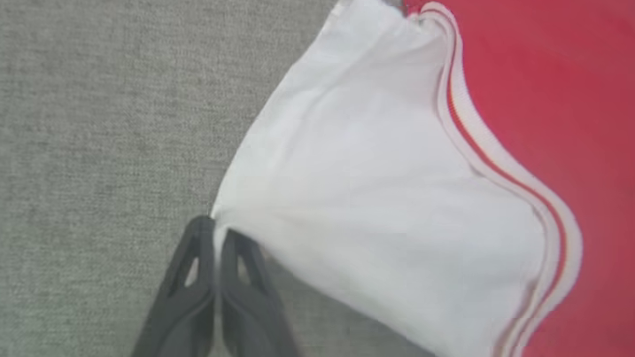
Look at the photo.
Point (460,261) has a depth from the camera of 15.6 cm.
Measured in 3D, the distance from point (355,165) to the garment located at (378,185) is 1.1 cm.
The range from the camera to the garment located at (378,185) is 15.9 cm.
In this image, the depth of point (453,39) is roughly 20.4 cm.
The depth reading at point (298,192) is 14.7 cm.
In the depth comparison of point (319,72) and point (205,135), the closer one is point (205,135).
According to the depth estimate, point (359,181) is 15.7 cm from the camera.
